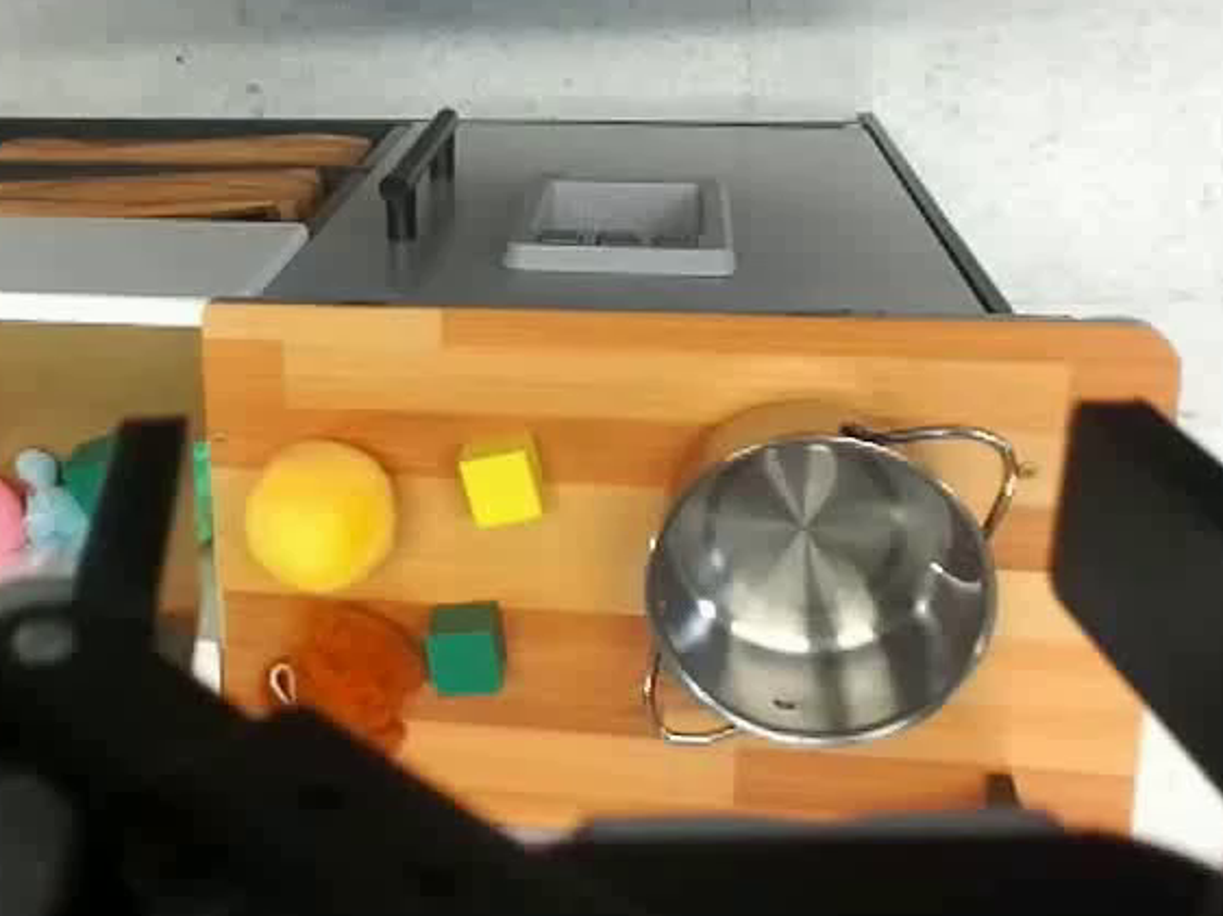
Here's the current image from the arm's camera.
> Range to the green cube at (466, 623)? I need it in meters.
The depth is 0.697 meters.
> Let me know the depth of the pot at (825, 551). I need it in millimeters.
Approximately 665 millimeters.
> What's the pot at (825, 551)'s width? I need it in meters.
Best guess: 0.132 meters.
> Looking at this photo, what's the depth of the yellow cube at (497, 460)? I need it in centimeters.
About 65.6 centimeters from the camera.
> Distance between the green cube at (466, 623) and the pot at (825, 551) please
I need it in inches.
About 6.1 inches, straight-line.
